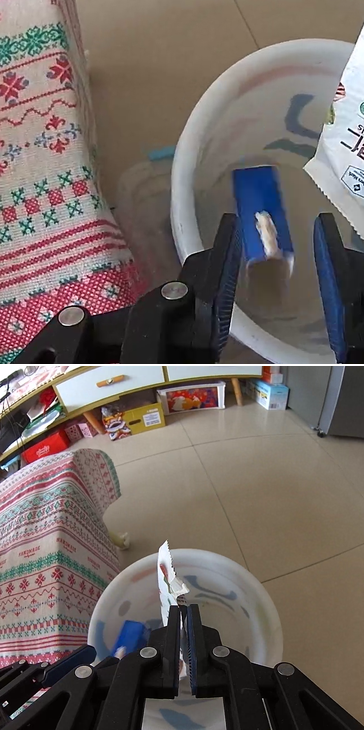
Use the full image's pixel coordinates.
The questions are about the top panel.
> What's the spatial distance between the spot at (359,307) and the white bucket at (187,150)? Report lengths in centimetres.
Estimated: 11.0 cm.
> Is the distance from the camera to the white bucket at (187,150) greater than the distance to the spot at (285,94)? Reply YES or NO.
NO.
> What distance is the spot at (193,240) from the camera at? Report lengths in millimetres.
Somewhere near 153 mm.
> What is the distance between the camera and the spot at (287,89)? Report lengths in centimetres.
It's roughly 20.1 cm from the lens.
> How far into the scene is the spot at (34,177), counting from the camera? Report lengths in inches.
The spot at (34,177) sits about 5.5 in away.
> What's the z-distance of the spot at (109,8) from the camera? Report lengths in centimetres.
54.5 cm or so.
